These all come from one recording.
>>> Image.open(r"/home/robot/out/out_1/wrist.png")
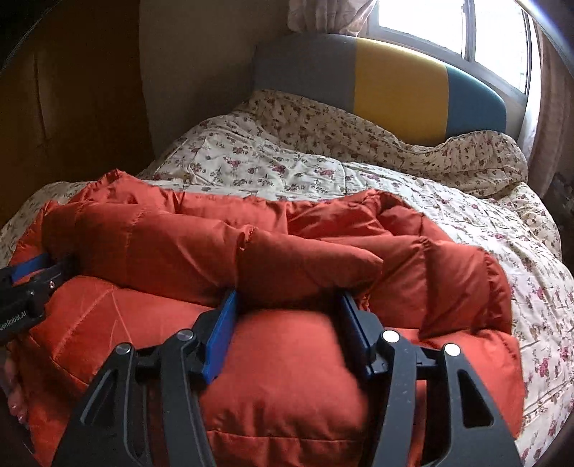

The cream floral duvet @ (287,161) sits 46.6 centimetres from the camera.
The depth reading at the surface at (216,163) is 42.3 centimetres.
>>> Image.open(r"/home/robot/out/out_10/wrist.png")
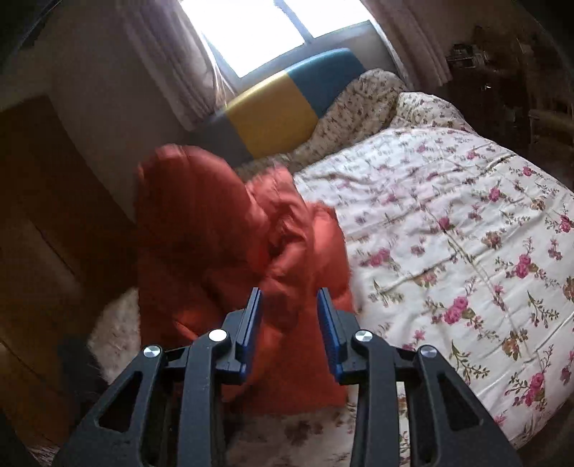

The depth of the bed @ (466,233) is 19.7 centimetres.
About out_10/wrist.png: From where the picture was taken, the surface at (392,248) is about 25.7 centimetres away.
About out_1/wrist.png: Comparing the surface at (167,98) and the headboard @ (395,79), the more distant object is the surface at (167,98).
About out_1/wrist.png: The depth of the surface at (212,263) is 10.5 centimetres.
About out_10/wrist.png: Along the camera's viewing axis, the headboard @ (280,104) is 95.1 centimetres out.
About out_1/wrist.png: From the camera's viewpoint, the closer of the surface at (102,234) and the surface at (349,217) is the surface at (102,234).
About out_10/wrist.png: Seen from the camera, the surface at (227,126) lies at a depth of 101.5 centimetres.
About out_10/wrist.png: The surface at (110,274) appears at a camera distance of 127.5 centimetres.
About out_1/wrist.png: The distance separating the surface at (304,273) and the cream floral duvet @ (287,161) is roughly 40.9 centimetres.
